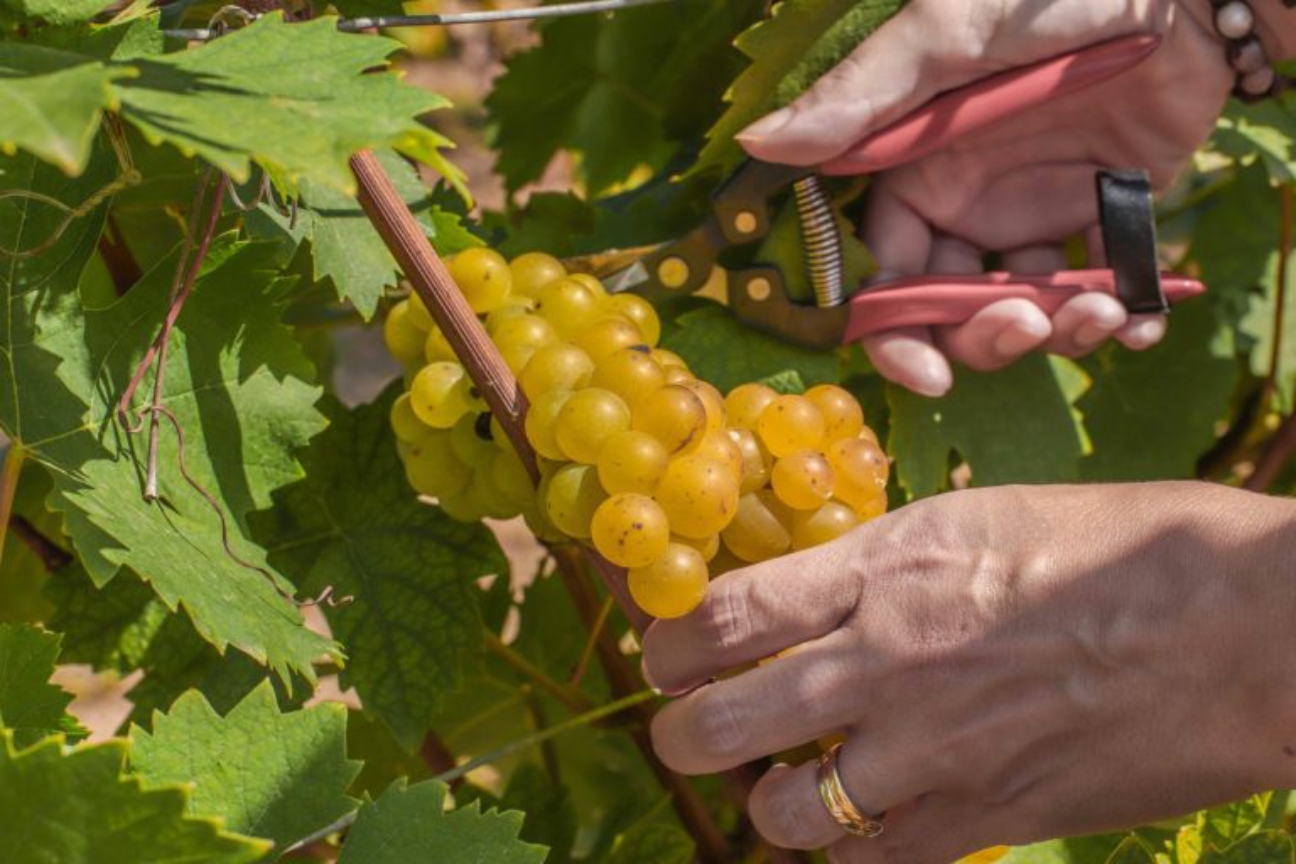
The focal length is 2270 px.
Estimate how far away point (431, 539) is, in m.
0.575
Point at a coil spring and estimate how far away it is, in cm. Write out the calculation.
Location: (820, 242)
Edges: (807, 178), (832, 304)
Span in the image = sqrt((832 - 807)^2 + (304 - 178)^2) = 128 px
True span: about 3.3 cm
Distance = focal length * true span / span in the image = 2270 * 3.3 / 128 = 58.5 cm
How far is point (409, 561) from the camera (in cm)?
57.4
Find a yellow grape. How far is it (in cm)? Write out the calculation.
Location: (697, 496)
Edges: (679, 458), (718, 532)
Span in the image = sqrt((718 - 679)^2 + (532 - 458)^2) = 84 px
True span: about 1.8 cm
Distance = focal length * true span / span in the image = 2270 * 1.8 / 84 = 48.6 cm
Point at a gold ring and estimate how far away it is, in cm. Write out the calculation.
Location: (844, 800)
Edges: (819, 758), (868, 836)
Span in the image = sqrt((868 - 819)^2 + (836 - 758)^2) = 92 px
True span: about 2.0 cm
Distance = focal length * true span / span in the image = 2270 * 2.0 / 92 = 49.3 cm
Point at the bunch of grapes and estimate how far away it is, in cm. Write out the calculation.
Location: (625, 437)
Edges: (388, 346), (878, 515)
Span in the image = sqrt((878 - 388)^2 + (515 - 346)^2) = 518 px
True span: about 11.4 cm
Distance = focal length * true span / span in the image = 2270 * 11.4 / 518 = 50.0 cm
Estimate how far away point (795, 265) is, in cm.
58.5
